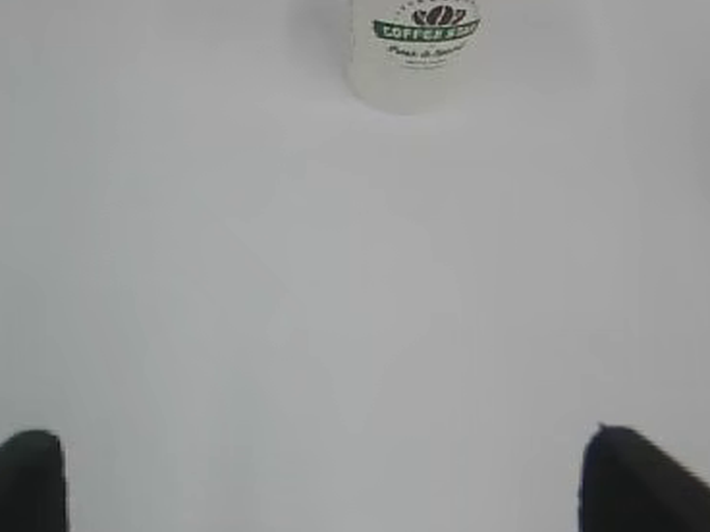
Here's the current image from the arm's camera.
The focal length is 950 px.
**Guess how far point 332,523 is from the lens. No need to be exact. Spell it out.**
Thirty-six centimetres

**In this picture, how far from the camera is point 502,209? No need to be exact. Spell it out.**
Forty-eight centimetres

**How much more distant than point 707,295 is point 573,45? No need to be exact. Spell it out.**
Eleven centimetres

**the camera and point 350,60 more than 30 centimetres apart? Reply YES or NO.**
YES

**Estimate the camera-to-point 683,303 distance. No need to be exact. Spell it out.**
Forty-five centimetres

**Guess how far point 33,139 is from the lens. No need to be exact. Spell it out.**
Forty-seven centimetres

